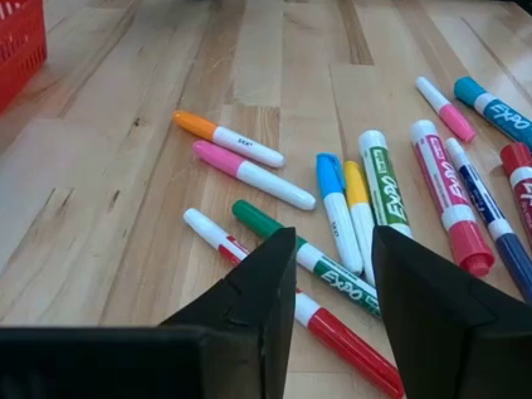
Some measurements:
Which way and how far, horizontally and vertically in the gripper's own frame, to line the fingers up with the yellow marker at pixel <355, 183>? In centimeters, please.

The in-plane displacement from the gripper axis to the yellow marker at pixel <355, 183> amounts to 2.1 centimeters to the right and 3.0 centimeters down.

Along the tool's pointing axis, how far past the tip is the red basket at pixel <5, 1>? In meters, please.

Depth-wise, along the approach, the red basket at pixel <5, 1> lies in front of the fingers by 0.250 meters.

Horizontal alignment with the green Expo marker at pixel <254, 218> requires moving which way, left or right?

Measured against the claw, the green Expo marker at pixel <254, 218> lies left.

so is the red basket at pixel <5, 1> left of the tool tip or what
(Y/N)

Y

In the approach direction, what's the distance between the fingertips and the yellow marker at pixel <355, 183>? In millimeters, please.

For the fingertips to be even with the yellow marker at pixel <355, 183>, the arm must advance 128 millimeters.

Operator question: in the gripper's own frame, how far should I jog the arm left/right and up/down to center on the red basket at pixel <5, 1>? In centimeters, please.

In gripper coordinates, pointing the fingers straight at the red basket at pixel <5, 1> calls for a shift of 24.5 centimeters to the left and 7.6 centimeters up.

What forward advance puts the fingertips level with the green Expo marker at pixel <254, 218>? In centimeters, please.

Projected onto the approach axis, the distance from the fingertips to the green Expo marker at pixel <254, 218> comes to 10.0 centimeters.

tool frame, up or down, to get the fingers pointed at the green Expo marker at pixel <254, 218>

To aim directly at the green Expo marker at pixel <254, 218>, the end effector must shift, in its own frame, down.

